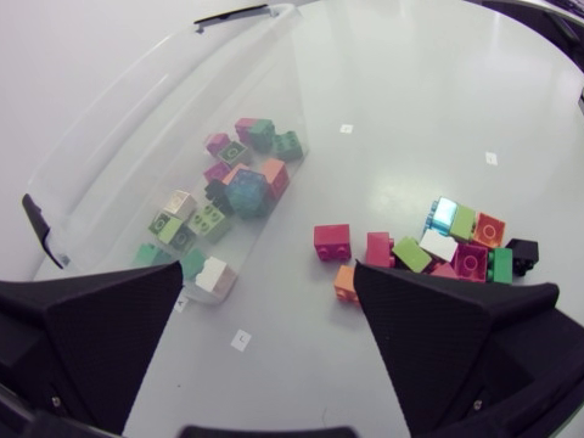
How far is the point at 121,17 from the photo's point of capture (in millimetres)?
389

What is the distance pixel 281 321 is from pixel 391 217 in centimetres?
14.6

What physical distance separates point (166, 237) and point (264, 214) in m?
0.131

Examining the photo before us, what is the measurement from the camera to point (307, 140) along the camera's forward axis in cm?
32.6

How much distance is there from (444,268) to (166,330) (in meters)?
0.277

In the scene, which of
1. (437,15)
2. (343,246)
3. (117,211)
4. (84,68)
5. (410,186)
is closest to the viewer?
(117,211)

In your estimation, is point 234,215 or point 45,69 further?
point 45,69

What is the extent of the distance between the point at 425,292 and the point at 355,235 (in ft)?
0.674

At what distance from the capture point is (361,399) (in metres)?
0.187

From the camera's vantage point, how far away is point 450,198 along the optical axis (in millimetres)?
257

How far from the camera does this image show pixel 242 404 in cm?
20.5

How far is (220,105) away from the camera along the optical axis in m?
0.154

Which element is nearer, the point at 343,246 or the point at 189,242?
the point at 189,242

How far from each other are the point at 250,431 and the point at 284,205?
237 mm

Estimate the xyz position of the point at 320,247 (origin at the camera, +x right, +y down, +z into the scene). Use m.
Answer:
(0.025, 0.025, 0.239)

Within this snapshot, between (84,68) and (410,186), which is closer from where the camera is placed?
(410,186)

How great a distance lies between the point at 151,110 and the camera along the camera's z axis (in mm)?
276

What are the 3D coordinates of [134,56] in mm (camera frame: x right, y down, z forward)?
(-346, -359, 462)

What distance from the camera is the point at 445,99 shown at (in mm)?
331

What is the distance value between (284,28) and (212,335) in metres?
0.288

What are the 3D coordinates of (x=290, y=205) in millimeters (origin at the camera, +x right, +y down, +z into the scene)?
(-2, -15, 305)

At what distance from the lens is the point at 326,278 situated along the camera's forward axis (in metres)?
0.253

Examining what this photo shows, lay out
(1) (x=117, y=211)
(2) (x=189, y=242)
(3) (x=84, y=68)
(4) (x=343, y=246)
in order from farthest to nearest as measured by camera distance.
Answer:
(3) (x=84, y=68) → (4) (x=343, y=246) → (2) (x=189, y=242) → (1) (x=117, y=211)
